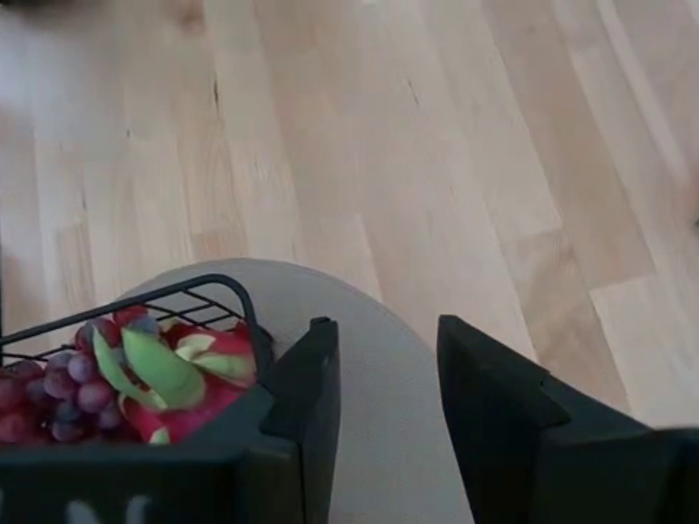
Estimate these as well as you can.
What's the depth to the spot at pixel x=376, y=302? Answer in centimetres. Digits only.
35.5

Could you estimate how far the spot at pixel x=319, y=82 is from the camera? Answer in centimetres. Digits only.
40.6

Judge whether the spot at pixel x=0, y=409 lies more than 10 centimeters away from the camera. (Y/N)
Y

